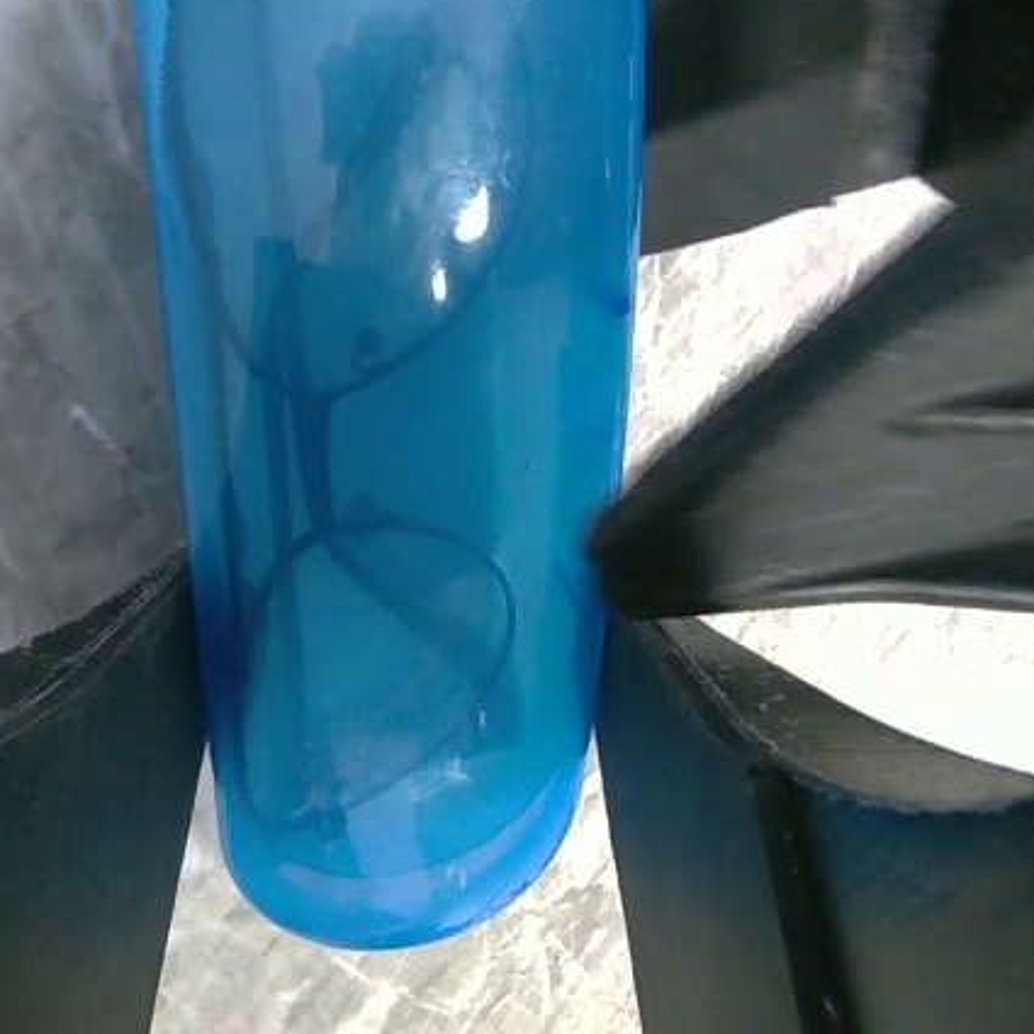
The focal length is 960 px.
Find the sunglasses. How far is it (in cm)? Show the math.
Pixel: (375, 597)
Endpoints: (176, 408), (626, 408)
Span in the image = 626 − 176 = 450 px
Actual span ≈ 5.5 cm
Distance from the camera = focal length × actual span ÷ span in the image = 960 × 5.5 ÷ 450 = 11.7 cm
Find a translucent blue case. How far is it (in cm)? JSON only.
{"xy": [400, 159], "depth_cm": 9.8}
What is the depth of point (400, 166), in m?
0.098
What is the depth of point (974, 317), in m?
0.079
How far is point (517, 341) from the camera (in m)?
0.108
